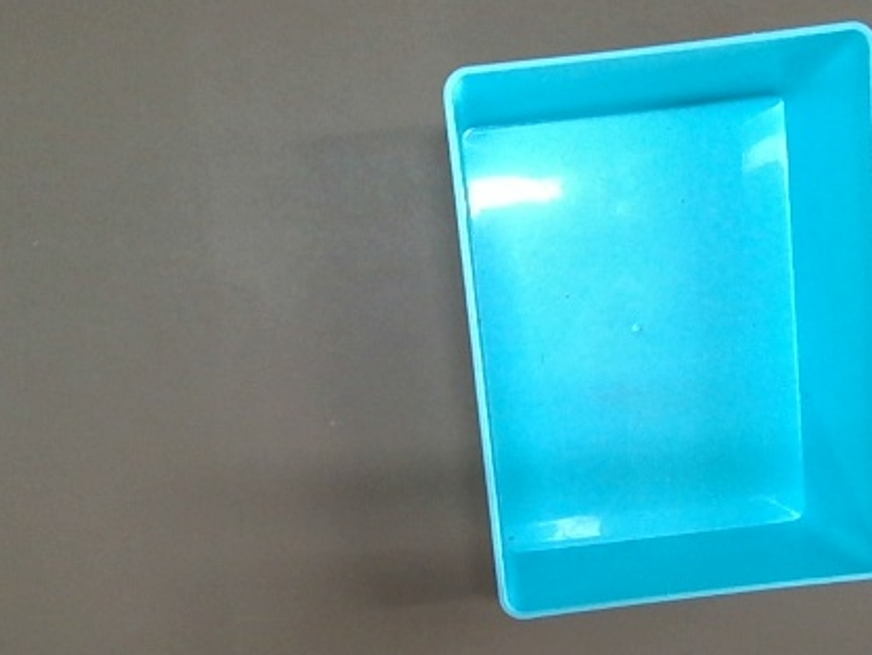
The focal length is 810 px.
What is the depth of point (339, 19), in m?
0.531
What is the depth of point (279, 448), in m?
0.571
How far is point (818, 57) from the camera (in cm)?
45.8
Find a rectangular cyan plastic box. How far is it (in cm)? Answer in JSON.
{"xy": [860, 302], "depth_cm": 48.1}
